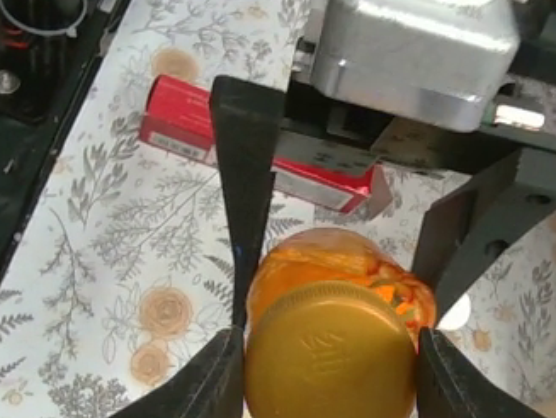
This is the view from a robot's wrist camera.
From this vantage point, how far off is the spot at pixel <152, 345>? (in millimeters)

492

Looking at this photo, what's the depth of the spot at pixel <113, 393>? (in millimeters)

471

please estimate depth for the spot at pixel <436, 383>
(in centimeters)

10.8

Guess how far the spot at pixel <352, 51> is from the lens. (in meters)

0.143

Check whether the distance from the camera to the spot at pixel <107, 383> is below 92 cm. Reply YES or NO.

YES

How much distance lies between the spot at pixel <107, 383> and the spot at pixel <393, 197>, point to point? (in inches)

11.6

